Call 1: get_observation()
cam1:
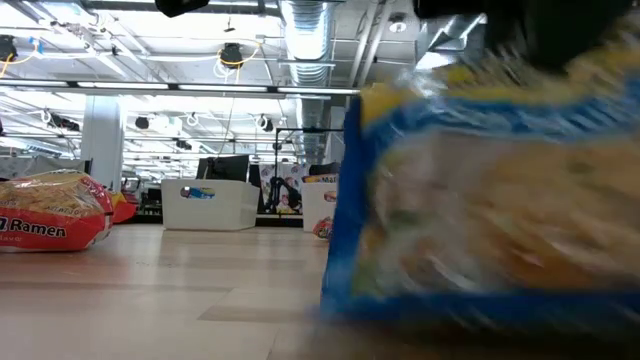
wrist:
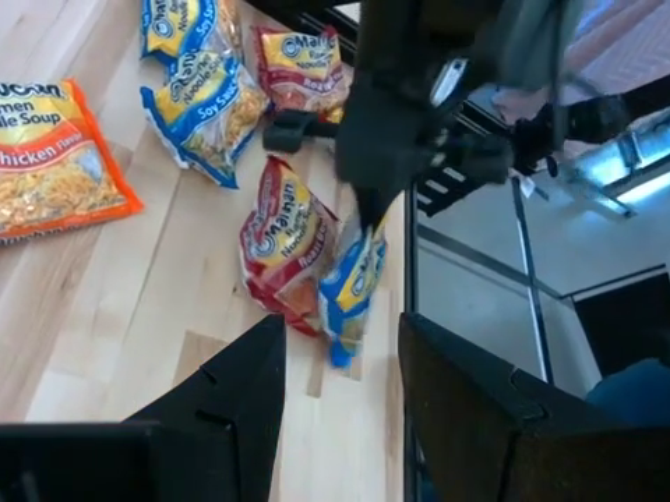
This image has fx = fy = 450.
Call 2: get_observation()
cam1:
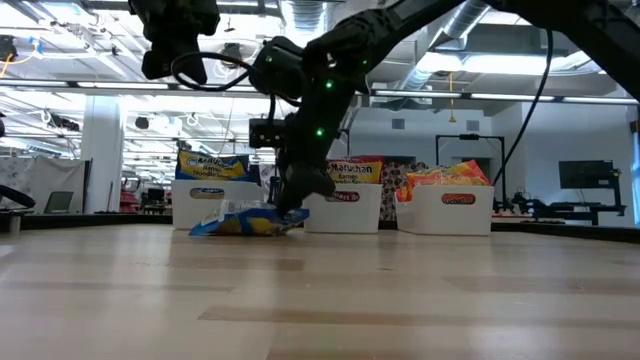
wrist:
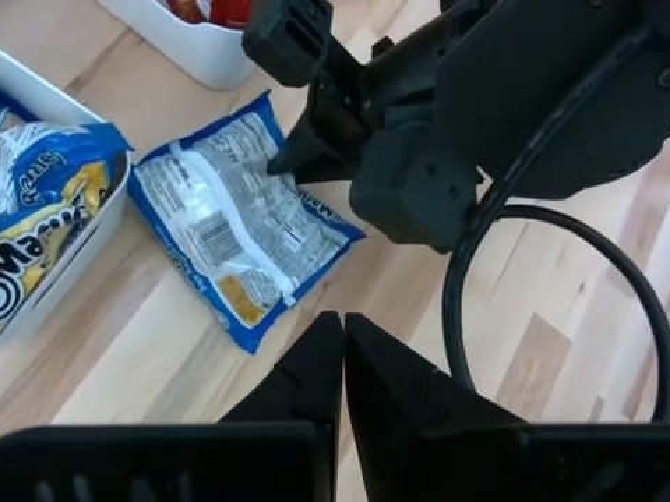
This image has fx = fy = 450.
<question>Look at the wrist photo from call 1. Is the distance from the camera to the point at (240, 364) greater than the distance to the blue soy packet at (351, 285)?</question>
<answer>No.</answer>
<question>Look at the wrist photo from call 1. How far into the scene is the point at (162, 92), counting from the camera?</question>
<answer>It's roughly 36.1 cm from the lens.</answer>
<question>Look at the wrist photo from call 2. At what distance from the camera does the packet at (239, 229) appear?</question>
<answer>31.2 cm or so.</answer>
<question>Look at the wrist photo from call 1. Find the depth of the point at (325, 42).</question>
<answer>About 51.5 cm.</answer>
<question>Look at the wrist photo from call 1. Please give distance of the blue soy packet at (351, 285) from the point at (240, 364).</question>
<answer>It's about 30.1 cm.</answer>
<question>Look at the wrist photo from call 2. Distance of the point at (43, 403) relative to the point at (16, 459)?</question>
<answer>Just about 28.7 cm.</answer>
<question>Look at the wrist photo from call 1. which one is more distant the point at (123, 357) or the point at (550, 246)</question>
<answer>The point at (550, 246) is the farther one.</answer>
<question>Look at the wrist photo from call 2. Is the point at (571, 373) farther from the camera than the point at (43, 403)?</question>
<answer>Yes.</answer>
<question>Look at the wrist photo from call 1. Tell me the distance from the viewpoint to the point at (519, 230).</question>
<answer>264.8 cm.</answer>
